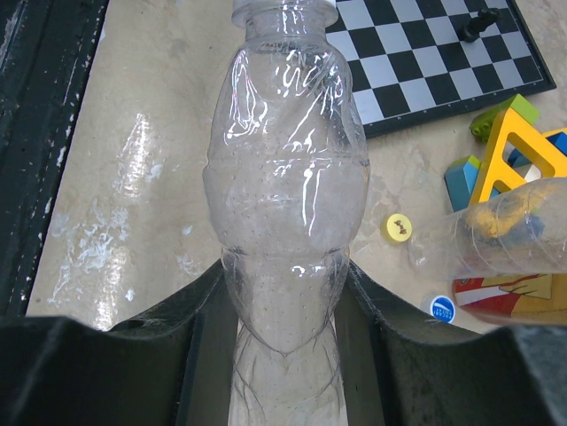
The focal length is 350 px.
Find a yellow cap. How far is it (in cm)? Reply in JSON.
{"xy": [396, 226], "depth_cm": 34.9}
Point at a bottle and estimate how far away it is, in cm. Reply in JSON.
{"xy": [286, 172], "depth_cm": 9.0}
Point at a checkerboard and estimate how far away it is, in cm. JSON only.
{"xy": [416, 75], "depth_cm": 38.5}
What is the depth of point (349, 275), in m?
0.113
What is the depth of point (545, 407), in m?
0.029
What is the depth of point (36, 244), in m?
0.272
